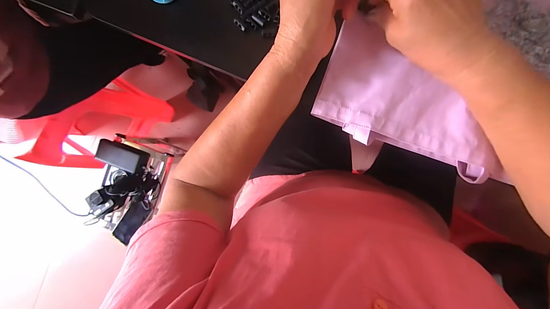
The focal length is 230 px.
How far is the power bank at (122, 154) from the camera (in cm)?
77.4
